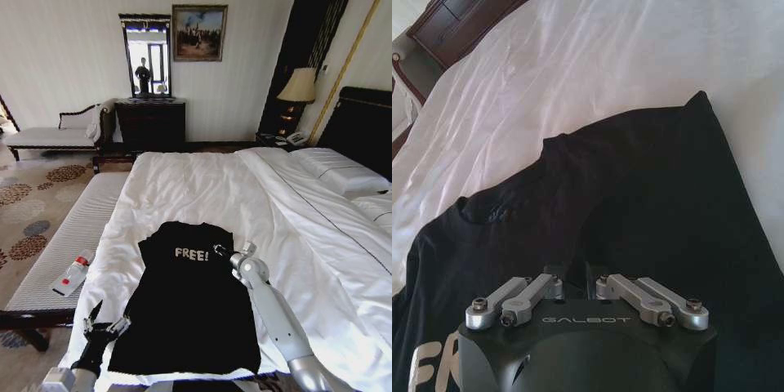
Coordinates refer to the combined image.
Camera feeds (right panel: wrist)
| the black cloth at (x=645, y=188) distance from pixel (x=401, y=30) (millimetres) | 3430 |
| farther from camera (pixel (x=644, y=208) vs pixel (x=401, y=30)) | pixel (x=401, y=30) |
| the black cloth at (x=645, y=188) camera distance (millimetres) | 261 |
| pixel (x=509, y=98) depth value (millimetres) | 580 |
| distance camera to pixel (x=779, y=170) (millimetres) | 214 |
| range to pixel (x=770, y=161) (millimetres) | 220 |
